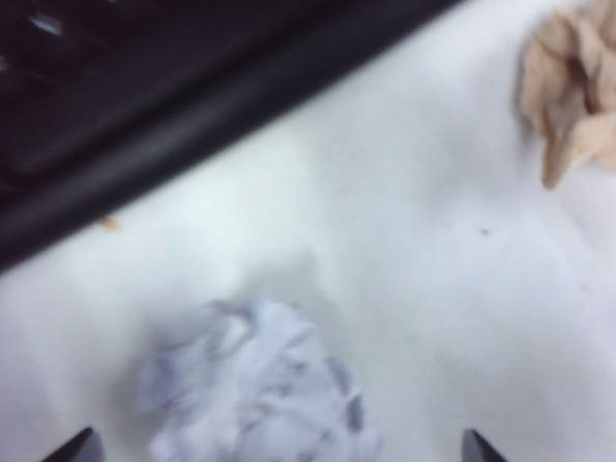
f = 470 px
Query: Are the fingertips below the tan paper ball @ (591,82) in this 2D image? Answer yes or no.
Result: yes
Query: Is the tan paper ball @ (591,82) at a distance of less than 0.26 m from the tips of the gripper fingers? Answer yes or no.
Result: yes
